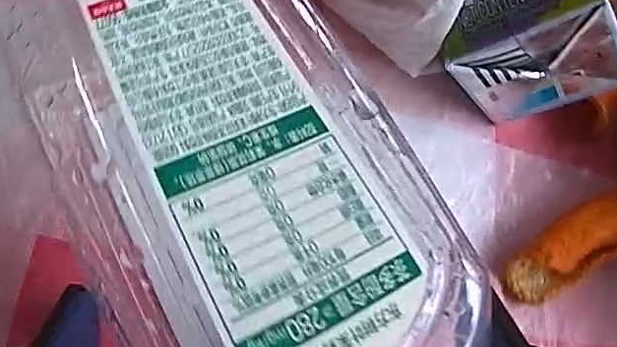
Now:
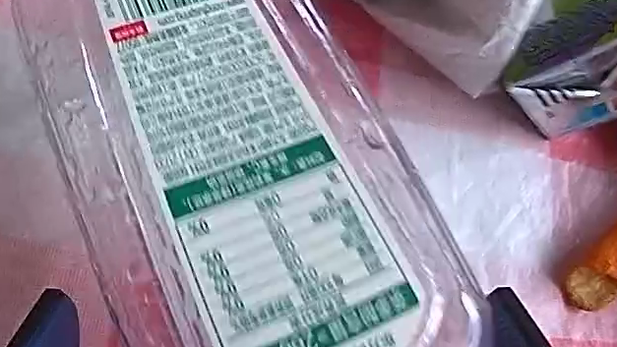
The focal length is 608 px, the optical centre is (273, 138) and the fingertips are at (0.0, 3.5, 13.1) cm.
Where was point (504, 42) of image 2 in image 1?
[440, 17]
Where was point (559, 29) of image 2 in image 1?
[500, 5]
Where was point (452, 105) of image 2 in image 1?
[389, 85]
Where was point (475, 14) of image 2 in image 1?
out of view
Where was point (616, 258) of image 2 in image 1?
[561, 250]
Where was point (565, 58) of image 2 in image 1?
[505, 35]
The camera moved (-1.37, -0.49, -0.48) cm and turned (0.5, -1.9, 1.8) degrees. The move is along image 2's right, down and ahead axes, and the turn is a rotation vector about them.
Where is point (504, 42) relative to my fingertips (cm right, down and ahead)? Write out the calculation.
Match in image 1: (440, 17)
Lens distortion: too large to triangulate
Depth by eye ≈ 14.1 cm
Right of the camera ≈ 5.7 cm
Down from the camera ≈ -2.4 cm
Offset = (right, down, depth) − fingertips = (5.7, -2.4, 14.1) − (0.0, 3.5, 13.1) = (5.7, -5.9, 1.0) cm
Would closing now pinch that exact spot? no
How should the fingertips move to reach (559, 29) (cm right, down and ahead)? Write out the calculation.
Match in image 1: (500, 5)
Lens distortion: too large to triangulate
Depth by eye ≈ 13.6 cm
Right of the camera ≈ 7.0 cm
Down from the camera ≈ -2.7 cm
Offset = (right, down, depth) − fingertips = (7.0, -2.7, 13.6) − (0.0, 3.5, 13.1) = (7.0, -6.2, 0.5) cm
Would closing now pinch that exact spot? no
